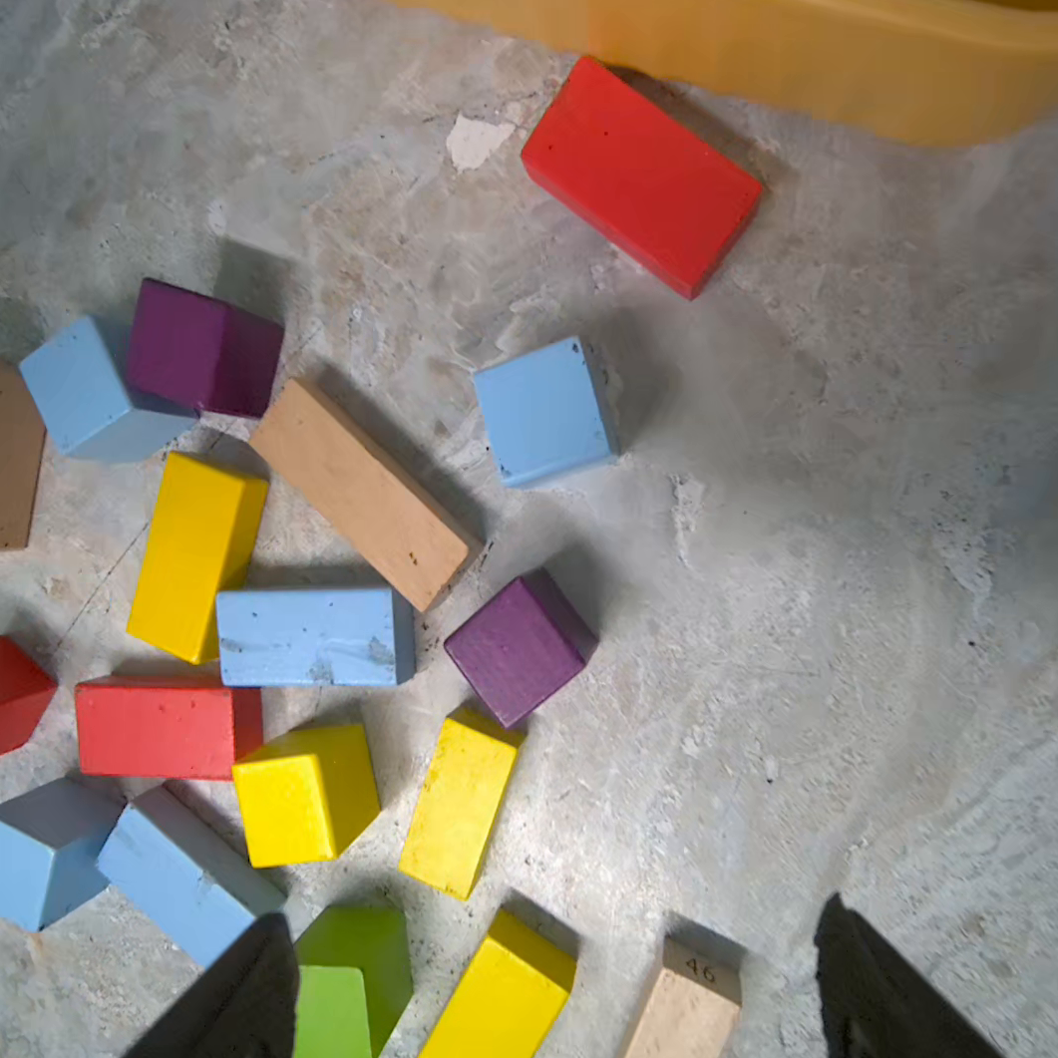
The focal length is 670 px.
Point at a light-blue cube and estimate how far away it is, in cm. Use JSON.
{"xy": [109, 422], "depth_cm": 20.2}
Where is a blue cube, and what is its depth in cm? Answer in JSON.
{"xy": [42, 834], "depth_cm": 22.1}
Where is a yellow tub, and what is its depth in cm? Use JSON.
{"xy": [939, 61], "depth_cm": 13.2}
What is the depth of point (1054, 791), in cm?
18.8
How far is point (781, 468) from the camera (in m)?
0.195
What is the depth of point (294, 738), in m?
0.220
